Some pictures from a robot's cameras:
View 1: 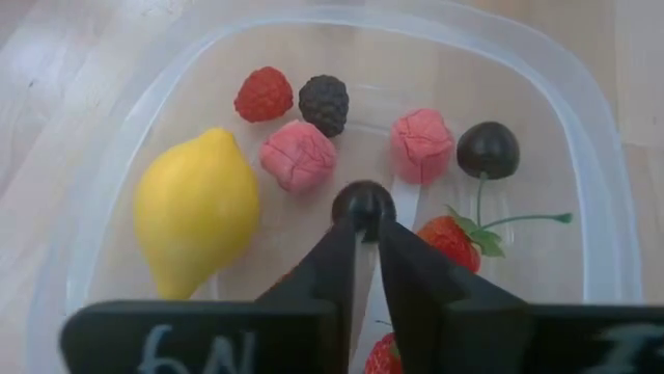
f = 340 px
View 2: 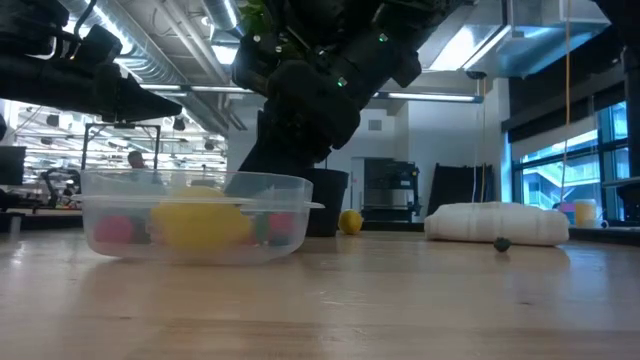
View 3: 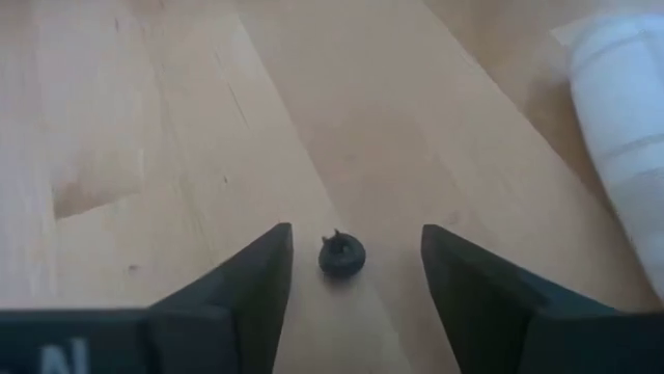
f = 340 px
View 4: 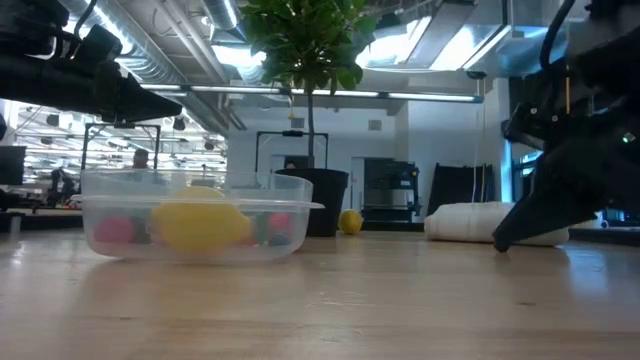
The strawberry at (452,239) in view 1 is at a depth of 13 cm.
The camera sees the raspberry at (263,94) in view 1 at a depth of 15 cm.
